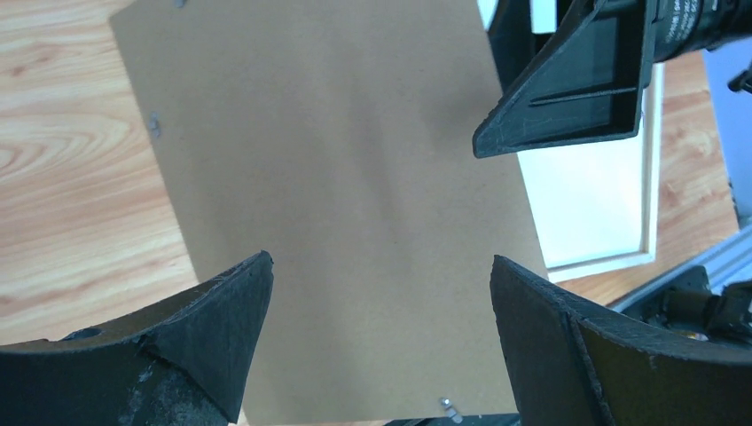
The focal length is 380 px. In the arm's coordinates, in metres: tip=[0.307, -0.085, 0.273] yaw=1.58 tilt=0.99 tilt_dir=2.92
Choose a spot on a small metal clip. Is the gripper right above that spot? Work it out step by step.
Small metal clip: at (445, 403)
Going straight down, the gripper lands at: (310, 249)
Offset right in the image ≈ 0.105 m
Offset up in the image ≈ -0.121 m
Image right, in the arm's axes = (cos(yaw), sin(yaw)) = (cos(1.58), sin(1.58)) = (-0.009, 1.000)
Image up, in the arm's axes = (-sin(yaw), cos(yaw)) = (-1.000, -0.009)
Move = offset right × image right + offset up × image up = 0.105 × (-0.009, 1.000) + (-0.121) × (-1.000, -0.009) = (0.120, 0.106) m
Goal = tip + move = (0.307, -0.085) + (0.120, 0.106) = (0.427, 0.021) m
Distance to move = √(0.120² + 0.106²) = 0.160 m
Lined up (within 0.02 m)? 0.160 ≥ 0.02, so no
